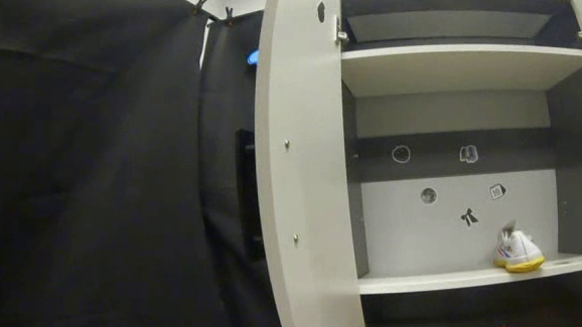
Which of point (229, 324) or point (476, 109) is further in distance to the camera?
point (229, 324)

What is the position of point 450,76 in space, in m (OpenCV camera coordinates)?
(0.320, -0.219, 0.601)

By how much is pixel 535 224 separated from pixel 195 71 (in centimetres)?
120.4

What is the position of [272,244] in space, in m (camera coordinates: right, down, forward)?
(-0.018, 0.076, 0.265)

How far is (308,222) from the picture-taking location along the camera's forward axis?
1.099ft

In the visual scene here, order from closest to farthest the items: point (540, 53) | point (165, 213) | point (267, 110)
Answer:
point (267, 110) < point (540, 53) < point (165, 213)

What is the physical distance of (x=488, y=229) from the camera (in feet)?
2.102

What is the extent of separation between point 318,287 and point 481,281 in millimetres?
290

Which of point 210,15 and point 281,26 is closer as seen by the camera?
point 281,26

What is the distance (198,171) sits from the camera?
1.110 meters

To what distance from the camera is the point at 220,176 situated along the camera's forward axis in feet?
3.623

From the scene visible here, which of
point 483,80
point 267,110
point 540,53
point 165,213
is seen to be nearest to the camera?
point 267,110

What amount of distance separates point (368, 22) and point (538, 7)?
0.378m

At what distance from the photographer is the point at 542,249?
58.4cm

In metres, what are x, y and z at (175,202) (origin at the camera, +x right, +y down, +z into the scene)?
(-0.377, 0.125, 0.982)

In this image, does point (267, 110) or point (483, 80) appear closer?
point (267, 110)

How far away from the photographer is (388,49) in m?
0.524

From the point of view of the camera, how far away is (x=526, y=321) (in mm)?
494

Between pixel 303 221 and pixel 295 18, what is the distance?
25.4cm

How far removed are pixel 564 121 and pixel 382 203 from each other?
1.615 feet

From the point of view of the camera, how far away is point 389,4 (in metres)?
0.565

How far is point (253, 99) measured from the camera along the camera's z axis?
3.763 ft

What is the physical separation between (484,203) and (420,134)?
24.9 cm
